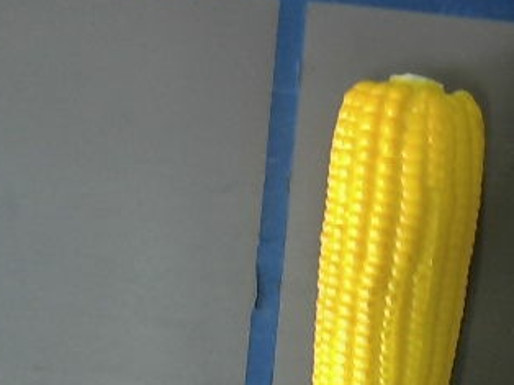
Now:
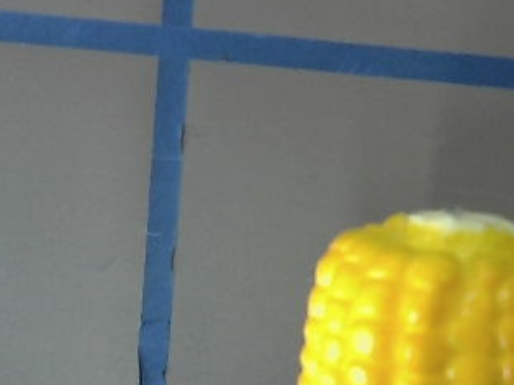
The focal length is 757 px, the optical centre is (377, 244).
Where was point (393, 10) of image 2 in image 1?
out of view
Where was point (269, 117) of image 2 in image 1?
[378, 53]
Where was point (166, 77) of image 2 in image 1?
[286, 17]
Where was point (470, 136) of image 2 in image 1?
out of view
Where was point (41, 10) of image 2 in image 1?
out of view
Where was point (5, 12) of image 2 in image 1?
out of view
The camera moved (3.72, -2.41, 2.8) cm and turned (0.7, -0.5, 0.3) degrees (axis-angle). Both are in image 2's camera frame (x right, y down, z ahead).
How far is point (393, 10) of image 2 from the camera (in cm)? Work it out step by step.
Same point in image 1: out of view, so can't triangulate
Depth by eye: about 23.9 cm
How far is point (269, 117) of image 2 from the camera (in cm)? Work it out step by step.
Same point in image 1: (378, 53)
Lens distortion: small
With the camera's turn undone = (378, 53) rotated by (-0.7, 0.5, -0.3) degrees = (384, 63)
Disparity in x = 384 - 269 = 115 px
Pixels from centre = 384 - 377 = 7 px
Depth = (focal length * move right - pixels from centre * move ahead) / disparity = (757 * 3.72 - 7 * 2.8) / 115 = (2816.04 - 19.6) / 115 = 2796.44 / 115 = 24.3 cm
